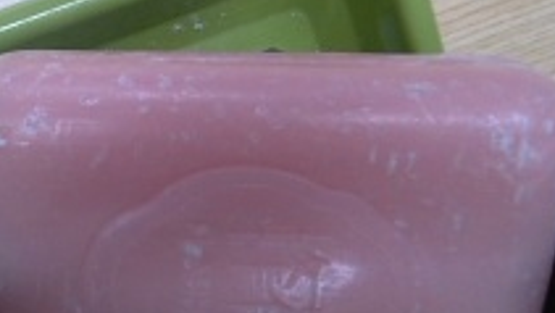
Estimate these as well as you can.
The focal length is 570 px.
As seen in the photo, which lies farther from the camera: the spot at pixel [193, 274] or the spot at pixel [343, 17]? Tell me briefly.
The spot at pixel [343, 17] is the farther one.

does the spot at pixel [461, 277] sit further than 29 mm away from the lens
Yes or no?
yes

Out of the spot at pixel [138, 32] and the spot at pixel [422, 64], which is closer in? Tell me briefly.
The spot at pixel [422, 64], it seems.

